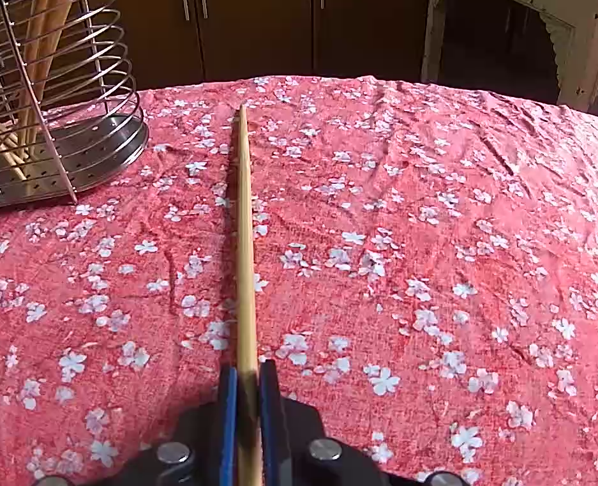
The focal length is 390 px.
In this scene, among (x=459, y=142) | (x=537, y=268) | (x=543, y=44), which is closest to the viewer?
(x=537, y=268)

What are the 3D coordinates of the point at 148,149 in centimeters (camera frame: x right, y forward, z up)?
(-9.1, 22.6, 6.0)

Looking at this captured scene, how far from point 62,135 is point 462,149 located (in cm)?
27.0

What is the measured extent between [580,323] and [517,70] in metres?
1.128

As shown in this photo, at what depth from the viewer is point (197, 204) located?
190mm

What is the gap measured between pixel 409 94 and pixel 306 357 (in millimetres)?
253

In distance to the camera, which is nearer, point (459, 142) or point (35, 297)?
point (35, 297)

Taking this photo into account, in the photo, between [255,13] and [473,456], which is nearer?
[473,456]

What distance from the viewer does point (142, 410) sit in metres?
0.113

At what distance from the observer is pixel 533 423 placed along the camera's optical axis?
113 mm

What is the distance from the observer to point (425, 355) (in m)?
0.133

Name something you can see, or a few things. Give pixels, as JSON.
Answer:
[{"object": "pale wooden side table", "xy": [569, 31]}]

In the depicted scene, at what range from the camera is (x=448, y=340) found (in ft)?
0.453

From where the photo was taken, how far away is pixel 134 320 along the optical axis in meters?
0.138

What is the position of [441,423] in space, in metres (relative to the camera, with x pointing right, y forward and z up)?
(0.049, 0.115, -0.058)

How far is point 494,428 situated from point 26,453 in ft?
0.535

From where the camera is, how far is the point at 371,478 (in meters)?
0.065

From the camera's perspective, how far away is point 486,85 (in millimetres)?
914
